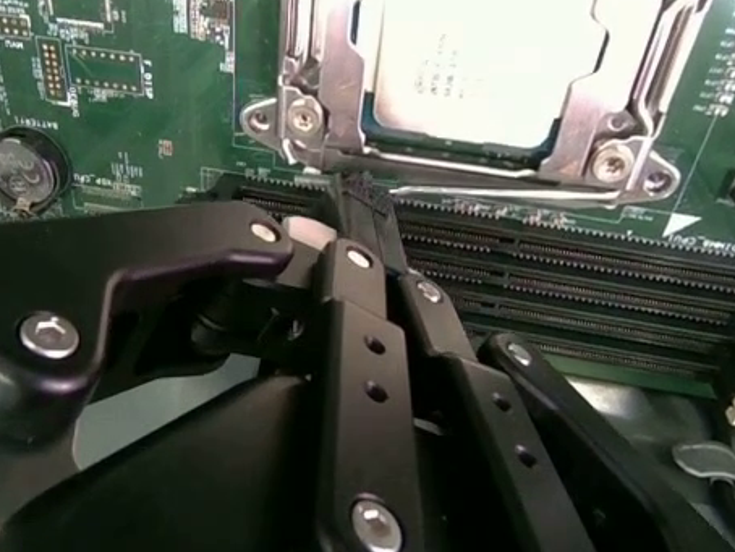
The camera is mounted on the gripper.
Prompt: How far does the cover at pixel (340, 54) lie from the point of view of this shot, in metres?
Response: 0.138 metres.

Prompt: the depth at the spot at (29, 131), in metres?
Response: 0.164 metres.

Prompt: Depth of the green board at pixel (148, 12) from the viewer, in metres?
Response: 0.144 metres.

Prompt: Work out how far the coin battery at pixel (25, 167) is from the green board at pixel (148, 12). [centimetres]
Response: 5.8 centimetres.

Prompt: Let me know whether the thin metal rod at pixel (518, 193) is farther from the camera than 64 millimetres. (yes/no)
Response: Yes.

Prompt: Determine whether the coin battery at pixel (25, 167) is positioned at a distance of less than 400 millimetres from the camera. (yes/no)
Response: Yes.

